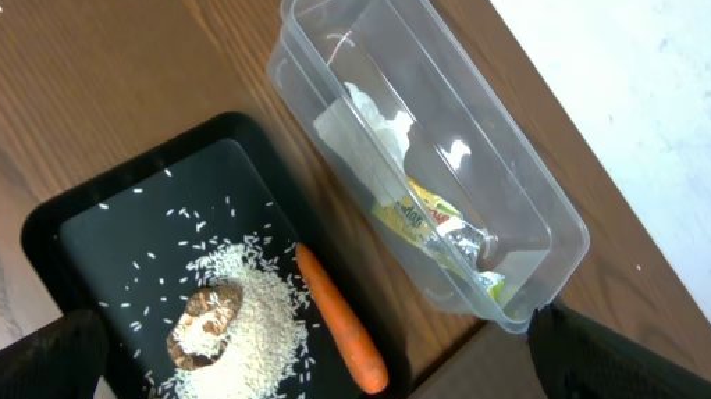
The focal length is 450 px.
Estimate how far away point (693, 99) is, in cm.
46.7
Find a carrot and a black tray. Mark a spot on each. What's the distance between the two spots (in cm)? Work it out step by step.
Carrot: pixel (361, 355), depth ≈ 36.7 cm
Black tray: pixel (85, 239), depth ≈ 34.0 cm
Offset across the image ≈ 23.2 cm
Depth offset = 36.7 − 34.0 = 2.7 cm
Distance = √(offset across the image² + depth offset²) = √(23.2² + 2.7²) = 23.4 cm
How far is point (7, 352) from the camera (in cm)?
7.0
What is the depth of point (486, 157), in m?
0.44
